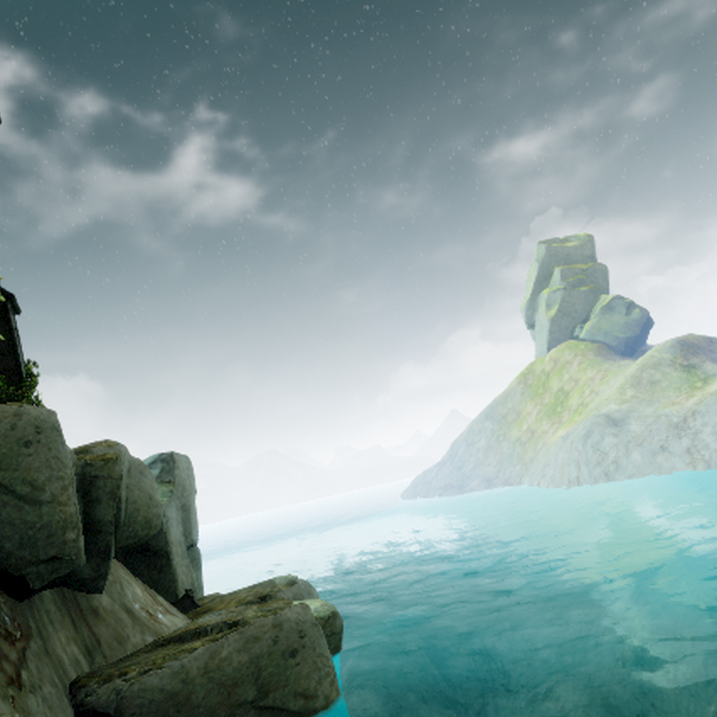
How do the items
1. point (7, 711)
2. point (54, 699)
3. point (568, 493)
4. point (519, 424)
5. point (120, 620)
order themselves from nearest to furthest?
point (7, 711) → point (54, 699) → point (120, 620) → point (568, 493) → point (519, 424)

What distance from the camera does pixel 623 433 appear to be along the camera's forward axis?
35237mm

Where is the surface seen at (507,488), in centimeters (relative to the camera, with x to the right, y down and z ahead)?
(1270, 1139, 4938)

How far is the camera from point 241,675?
24.5ft

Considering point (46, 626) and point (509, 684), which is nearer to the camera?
point (46, 626)

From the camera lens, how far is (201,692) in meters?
7.09

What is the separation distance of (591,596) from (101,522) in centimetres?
2536

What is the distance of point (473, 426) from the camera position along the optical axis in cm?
6306

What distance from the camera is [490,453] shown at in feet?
187

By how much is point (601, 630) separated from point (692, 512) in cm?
768

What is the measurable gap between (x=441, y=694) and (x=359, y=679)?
12.1 feet

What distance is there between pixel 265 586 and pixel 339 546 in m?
47.4

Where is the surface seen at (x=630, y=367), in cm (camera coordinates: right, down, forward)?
(2099, 67, 4515)

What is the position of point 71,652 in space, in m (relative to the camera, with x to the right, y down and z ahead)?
(-4.30, 4.38, 7.69)

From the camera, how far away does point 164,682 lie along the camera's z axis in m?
6.92

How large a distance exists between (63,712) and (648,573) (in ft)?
84.7

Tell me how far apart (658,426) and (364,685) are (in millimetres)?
21967

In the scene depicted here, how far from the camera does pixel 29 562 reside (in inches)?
278

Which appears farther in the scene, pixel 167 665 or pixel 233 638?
pixel 233 638

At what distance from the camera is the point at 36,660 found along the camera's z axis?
706 cm

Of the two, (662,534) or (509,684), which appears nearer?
(509,684)

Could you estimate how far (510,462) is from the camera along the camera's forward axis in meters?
52.0

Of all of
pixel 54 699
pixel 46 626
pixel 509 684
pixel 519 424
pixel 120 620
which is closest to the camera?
pixel 54 699
